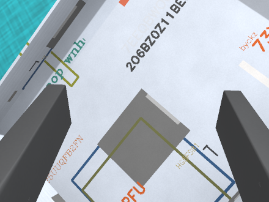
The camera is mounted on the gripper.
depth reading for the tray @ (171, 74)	0.169 meters.
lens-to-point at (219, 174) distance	0.158 meters.
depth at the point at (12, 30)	0.216 meters.
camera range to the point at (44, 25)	0.174 meters.
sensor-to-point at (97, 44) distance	0.187 meters.
